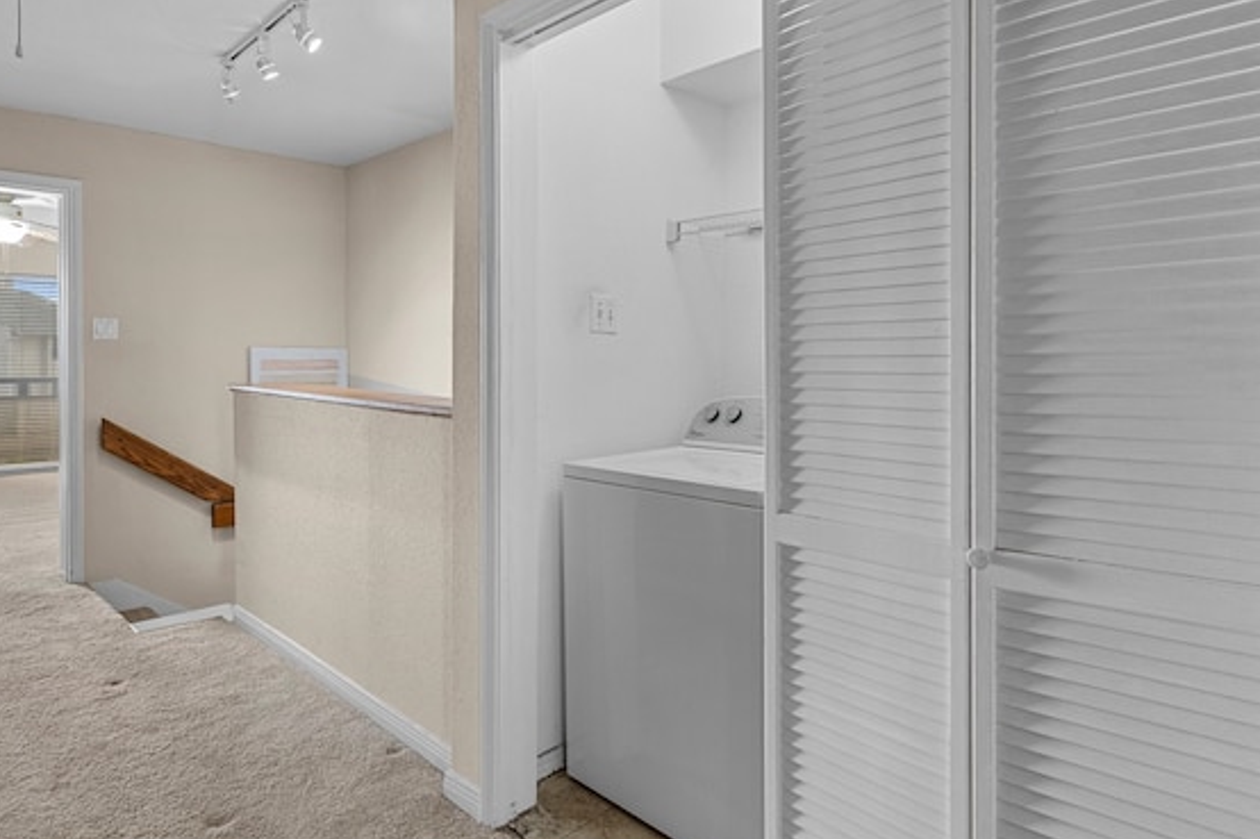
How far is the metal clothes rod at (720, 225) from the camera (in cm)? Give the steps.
Edges: (665, 234), (763, 219)
Real size ≈ 30.5 cm
Apparent size = sqrt((763 - 665)^2 + (234 - 219)^2) = 99 px
Focal length ≈ 820 px
Depth = focal length * real size / apparent size = 820 * 30.5 / 99 = 252.6 cm
